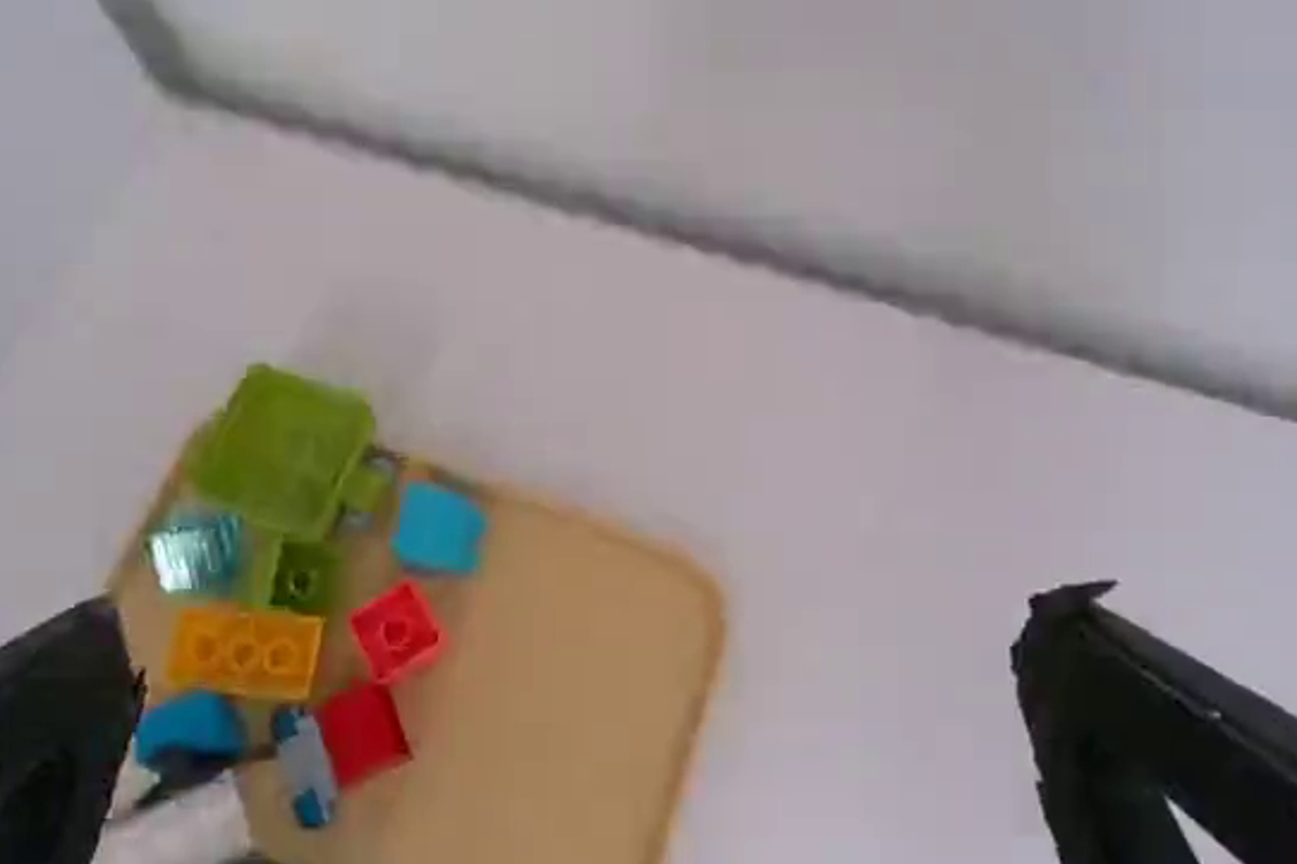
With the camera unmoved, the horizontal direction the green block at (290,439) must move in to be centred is right.
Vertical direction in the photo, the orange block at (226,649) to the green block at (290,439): up.
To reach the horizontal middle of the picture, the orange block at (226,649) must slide right.
